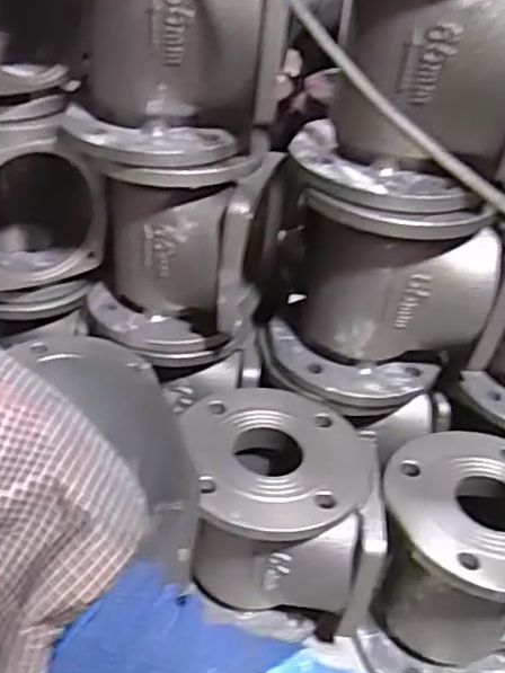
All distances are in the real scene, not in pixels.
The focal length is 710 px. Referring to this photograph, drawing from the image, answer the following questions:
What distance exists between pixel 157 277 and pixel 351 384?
22.0 cm

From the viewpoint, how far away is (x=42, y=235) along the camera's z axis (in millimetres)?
879

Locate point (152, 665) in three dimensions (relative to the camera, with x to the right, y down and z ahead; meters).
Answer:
(-0.033, 0.111, 0.230)

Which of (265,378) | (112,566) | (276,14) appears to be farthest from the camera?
(265,378)

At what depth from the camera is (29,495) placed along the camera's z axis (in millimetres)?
227

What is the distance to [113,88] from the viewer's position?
2.115ft

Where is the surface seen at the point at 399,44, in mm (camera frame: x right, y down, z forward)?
(106, -211, 557)

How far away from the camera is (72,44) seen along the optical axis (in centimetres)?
69.7

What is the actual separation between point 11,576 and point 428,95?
0.475 meters

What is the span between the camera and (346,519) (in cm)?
61.6

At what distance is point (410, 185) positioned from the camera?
23.95 inches

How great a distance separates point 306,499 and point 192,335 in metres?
0.230

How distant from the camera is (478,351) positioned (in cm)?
69.0

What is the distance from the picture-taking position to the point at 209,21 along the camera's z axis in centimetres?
58.3

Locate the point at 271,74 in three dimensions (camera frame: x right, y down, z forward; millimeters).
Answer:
(13, -203, 586)

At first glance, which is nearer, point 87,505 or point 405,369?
point 87,505

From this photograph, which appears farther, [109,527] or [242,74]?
[242,74]

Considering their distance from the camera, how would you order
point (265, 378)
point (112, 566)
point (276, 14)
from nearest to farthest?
point (112, 566), point (276, 14), point (265, 378)

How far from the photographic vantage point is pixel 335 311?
2.276ft

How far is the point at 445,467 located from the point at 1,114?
0.527 m

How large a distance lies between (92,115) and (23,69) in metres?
0.081

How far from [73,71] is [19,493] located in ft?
1.953

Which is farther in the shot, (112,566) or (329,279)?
(329,279)
